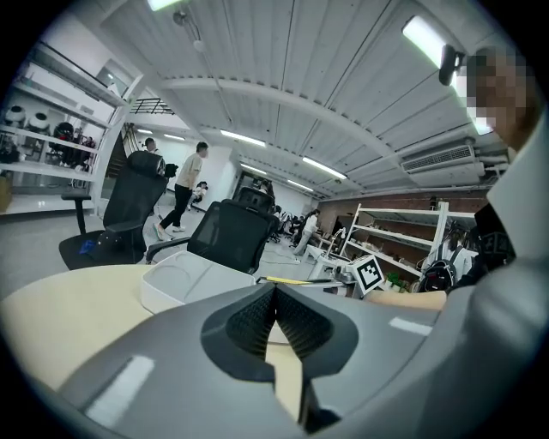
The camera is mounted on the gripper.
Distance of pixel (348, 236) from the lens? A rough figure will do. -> Around 10 ft
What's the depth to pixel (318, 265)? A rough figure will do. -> Around 5 ft
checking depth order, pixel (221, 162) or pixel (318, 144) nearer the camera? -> Pixel (318, 144)
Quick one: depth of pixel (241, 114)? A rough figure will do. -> Around 8 ft
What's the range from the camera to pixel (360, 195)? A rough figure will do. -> Around 12 ft
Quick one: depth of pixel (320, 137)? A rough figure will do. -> Around 8 ft
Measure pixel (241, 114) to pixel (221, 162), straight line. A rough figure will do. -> Around 6 ft
